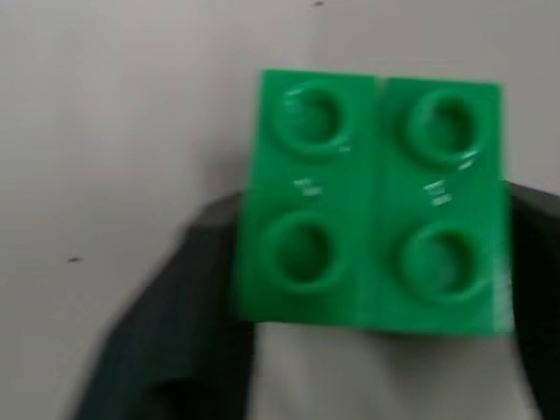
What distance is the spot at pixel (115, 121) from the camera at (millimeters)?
around 117 mm

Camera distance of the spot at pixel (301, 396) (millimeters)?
around 102 mm

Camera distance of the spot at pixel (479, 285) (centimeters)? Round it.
around 7 cm

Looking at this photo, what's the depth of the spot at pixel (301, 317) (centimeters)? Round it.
around 8 cm

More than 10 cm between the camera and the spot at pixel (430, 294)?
nope

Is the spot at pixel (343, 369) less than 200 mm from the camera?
yep

